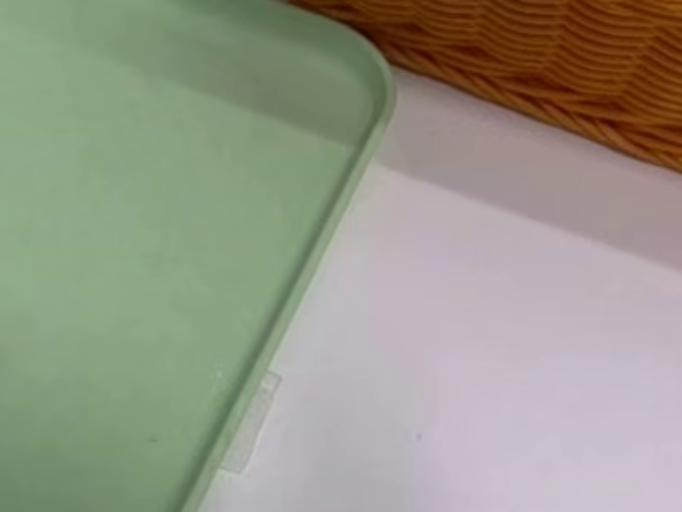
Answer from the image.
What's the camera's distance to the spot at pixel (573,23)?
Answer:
30.4 cm
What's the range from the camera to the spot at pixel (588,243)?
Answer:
32.6 cm
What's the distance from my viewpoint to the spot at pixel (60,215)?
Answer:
29.9 cm
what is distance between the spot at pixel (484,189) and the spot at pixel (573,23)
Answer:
5.7 cm
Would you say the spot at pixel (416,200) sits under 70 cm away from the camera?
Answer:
yes
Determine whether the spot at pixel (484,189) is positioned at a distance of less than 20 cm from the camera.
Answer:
no
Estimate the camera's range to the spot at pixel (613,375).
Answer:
29.7 cm
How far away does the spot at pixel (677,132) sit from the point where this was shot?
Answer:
33.7 cm
